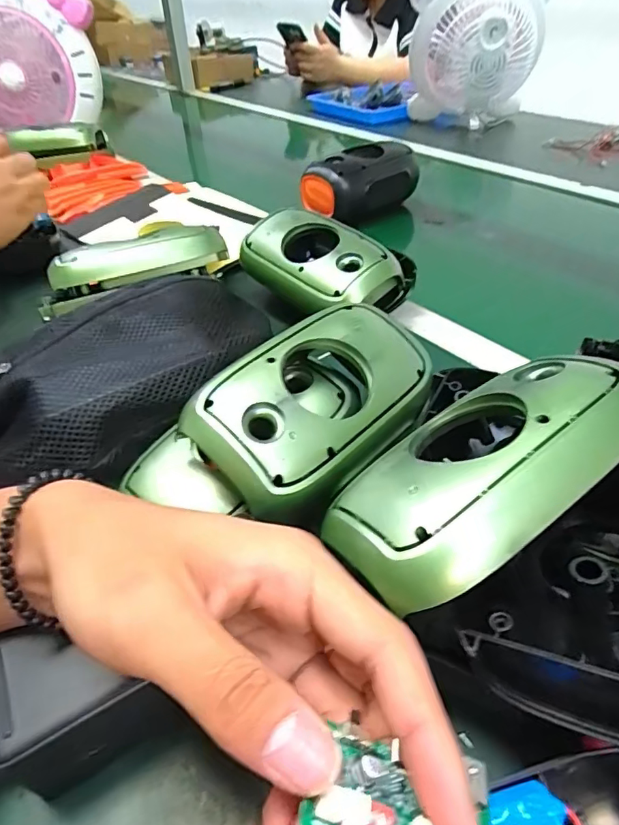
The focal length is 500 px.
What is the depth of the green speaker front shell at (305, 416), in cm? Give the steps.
Opposite edges: (242, 503), (410, 334)
True size ≈ 13.8 cm
Size in pixels = √((410 − 242)² + (503 − 334)²) = 238 px
Depth = focal length × true size ÷ size in pixels = 500 × 13.8 ÷ 238 = 29.0 cm
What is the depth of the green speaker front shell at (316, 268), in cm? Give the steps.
Opposite edges: (255, 225), (401, 304)
True size ≈ 15.1 cm
Size in pixels = √((401 − 255)² + (304 − 225)²) = 166 px
Depth = focal length × true size ÷ size in pixels = 500 × 15.1 ÷ 166 = 45.5 cm
